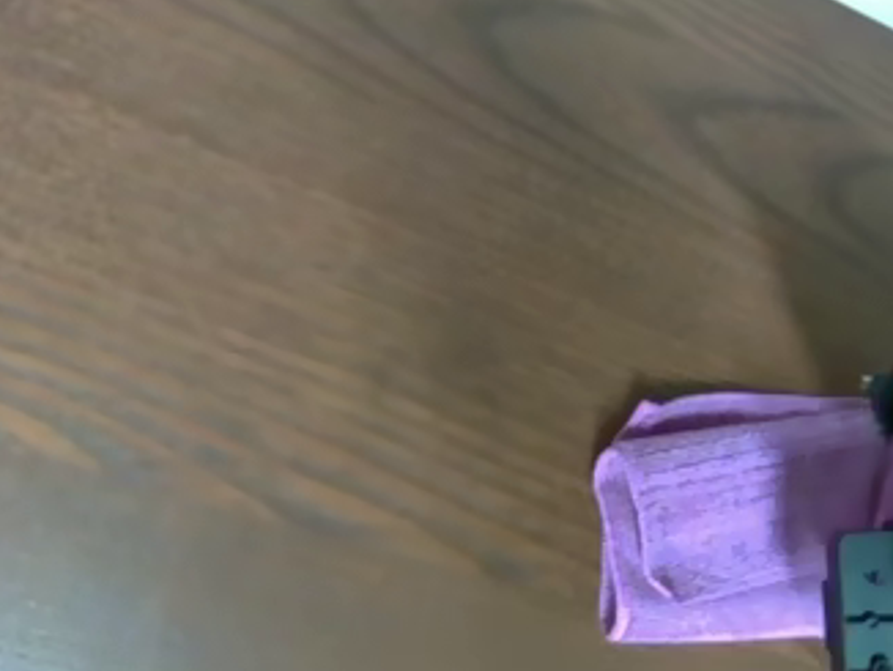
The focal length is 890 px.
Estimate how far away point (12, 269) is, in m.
0.346
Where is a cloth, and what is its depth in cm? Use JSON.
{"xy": [738, 475], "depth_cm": 41.9}
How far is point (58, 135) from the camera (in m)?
0.357
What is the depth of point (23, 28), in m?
0.358
